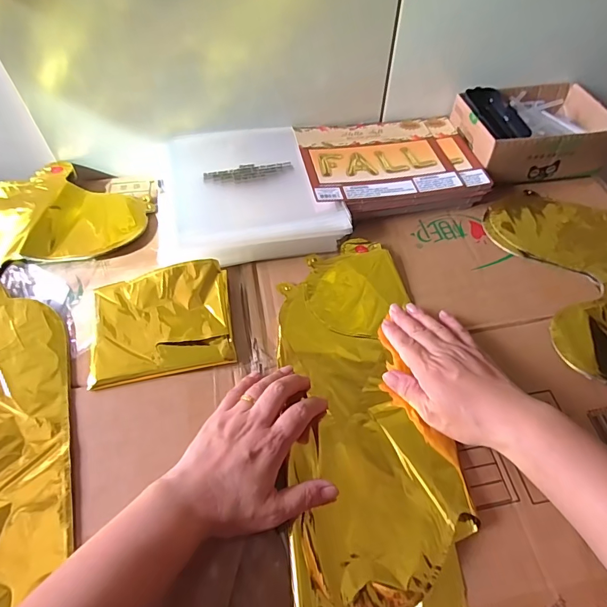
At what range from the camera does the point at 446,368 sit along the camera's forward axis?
1.216 ft

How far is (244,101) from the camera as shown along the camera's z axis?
57.1 cm

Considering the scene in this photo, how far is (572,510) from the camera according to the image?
0.302m

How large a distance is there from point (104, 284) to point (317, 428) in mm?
296

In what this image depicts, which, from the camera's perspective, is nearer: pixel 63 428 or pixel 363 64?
pixel 63 428

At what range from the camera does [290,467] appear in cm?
36.8

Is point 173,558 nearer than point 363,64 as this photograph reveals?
Yes

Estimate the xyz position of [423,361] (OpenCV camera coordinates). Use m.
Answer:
(0.108, 0.053, 0.383)

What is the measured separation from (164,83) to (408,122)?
346mm

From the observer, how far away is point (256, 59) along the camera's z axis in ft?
1.768

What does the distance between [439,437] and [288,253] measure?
0.864ft

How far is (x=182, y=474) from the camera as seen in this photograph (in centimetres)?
31.6

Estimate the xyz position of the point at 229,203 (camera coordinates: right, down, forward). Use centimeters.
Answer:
(-9.2, -12.5, 53.0)

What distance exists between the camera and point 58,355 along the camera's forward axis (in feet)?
1.409

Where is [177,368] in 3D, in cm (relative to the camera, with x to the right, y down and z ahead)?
(-12.4, 6.4, 41.8)

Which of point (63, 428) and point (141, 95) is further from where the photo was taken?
point (141, 95)

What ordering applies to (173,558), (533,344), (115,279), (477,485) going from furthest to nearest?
1. (115,279)
2. (533,344)
3. (477,485)
4. (173,558)

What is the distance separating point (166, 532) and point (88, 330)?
0.790 ft

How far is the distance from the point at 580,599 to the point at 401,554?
5.36 inches

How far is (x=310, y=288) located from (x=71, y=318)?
0.260m

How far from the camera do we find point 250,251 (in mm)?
498

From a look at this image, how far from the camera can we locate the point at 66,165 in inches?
22.99

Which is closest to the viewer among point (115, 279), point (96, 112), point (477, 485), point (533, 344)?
point (477, 485)
